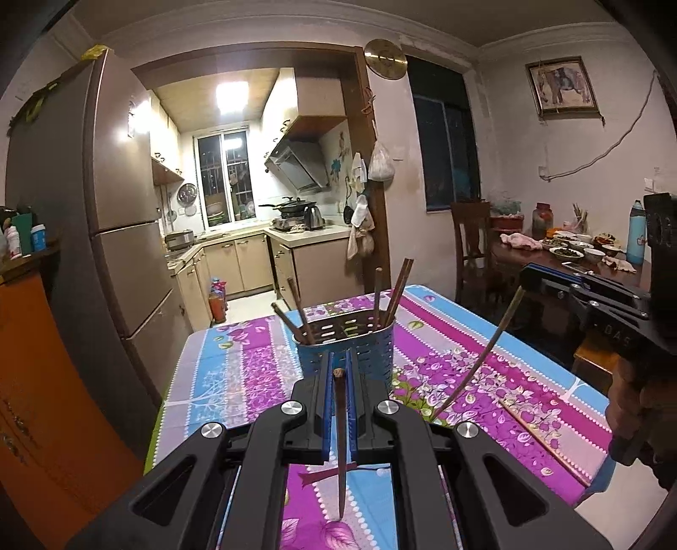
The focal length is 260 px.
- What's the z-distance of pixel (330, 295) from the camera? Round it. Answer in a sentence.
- It's 2.0 m away.
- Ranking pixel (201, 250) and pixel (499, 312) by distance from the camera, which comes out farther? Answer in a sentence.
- My answer is pixel (201, 250).
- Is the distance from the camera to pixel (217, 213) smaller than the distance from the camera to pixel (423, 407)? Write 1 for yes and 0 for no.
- 0
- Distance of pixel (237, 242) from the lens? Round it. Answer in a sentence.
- It's 2.9 m away.
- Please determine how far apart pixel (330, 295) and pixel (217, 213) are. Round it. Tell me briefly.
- Around 2.3 m, point to point.
